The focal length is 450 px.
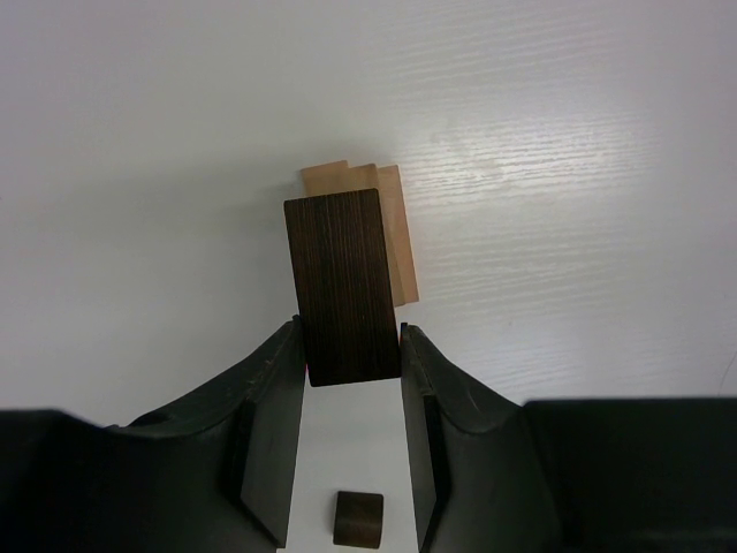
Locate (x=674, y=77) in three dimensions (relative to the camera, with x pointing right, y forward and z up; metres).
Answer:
(0.160, 0.237, 0.106)

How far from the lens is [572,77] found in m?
0.238

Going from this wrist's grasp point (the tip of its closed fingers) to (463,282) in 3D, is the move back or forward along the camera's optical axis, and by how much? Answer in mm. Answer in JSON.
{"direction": "forward", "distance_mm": 111}

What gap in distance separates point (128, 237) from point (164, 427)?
0.742ft

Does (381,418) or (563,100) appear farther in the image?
(381,418)

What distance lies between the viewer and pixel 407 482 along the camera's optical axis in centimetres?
28.6

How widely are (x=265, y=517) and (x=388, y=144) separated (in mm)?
198

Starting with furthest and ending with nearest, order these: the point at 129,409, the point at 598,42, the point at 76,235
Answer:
the point at 129,409 → the point at 76,235 → the point at 598,42

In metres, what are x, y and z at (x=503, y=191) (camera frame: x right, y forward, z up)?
(0.073, 0.250, 0.047)

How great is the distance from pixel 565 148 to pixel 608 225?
0.165ft

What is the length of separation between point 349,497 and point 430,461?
23.9cm

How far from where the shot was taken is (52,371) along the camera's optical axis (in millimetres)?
274

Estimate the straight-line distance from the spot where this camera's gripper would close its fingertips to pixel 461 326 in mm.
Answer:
131

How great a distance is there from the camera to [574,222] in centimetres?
25.3

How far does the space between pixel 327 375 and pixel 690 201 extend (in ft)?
0.759

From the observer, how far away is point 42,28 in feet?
0.772

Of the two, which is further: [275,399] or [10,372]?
[10,372]

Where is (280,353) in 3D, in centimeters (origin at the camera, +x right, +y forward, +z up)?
(-2.3, 11.3, -1.9)

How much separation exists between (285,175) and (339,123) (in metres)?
0.041

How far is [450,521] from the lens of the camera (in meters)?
0.067

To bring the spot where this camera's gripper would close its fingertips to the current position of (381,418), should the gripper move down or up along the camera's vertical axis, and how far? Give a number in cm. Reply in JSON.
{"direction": "down", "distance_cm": 6.9}

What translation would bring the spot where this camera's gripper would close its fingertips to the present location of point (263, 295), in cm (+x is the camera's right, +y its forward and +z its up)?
(-5.7, 11.4, 0.8)

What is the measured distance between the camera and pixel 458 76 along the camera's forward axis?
0.238 metres

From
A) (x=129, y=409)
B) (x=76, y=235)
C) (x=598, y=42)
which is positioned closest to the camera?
(x=598, y=42)

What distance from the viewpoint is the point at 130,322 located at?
26.7 centimetres

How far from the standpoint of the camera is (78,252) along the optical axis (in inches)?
10.19

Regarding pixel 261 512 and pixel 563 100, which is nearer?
pixel 261 512
